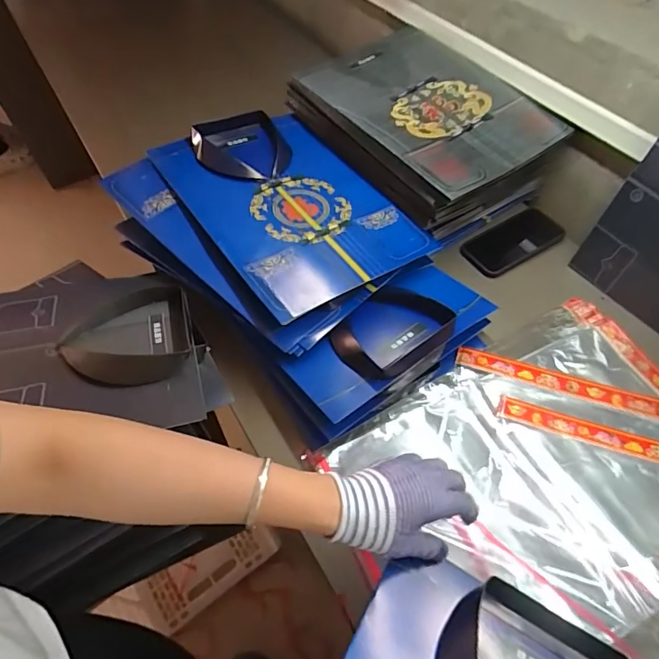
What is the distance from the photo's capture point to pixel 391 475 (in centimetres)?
41.8

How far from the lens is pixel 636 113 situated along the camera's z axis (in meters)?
0.673

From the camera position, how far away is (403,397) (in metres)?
0.639

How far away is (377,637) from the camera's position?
39.3 centimetres

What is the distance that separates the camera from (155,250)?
71.0cm

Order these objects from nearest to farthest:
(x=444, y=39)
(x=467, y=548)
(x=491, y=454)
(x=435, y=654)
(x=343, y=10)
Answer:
(x=435, y=654) → (x=467, y=548) → (x=491, y=454) → (x=444, y=39) → (x=343, y=10)

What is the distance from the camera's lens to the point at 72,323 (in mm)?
598

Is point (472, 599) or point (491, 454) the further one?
point (491, 454)

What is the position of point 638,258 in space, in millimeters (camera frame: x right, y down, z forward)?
(437, -101, 670)

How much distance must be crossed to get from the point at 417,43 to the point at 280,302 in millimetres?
608

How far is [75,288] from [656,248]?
31.95 inches

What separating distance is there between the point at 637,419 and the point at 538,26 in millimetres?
601

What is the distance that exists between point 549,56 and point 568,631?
787mm

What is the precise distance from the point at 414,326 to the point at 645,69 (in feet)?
1.526

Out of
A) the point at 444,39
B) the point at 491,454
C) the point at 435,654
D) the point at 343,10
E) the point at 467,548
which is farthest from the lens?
the point at 343,10

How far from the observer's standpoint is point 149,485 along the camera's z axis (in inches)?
13.73

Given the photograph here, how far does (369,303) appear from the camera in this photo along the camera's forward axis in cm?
67.5

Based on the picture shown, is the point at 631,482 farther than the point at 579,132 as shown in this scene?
No

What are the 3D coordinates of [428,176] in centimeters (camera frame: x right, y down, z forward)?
(14.3, -22.2, 68.6)

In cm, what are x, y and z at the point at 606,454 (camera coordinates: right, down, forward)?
(34.2, 15.4, 58.5)

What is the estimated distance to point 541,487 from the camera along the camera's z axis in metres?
0.557

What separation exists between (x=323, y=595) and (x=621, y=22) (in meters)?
1.264

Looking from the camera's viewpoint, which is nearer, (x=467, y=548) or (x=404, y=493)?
(x=404, y=493)
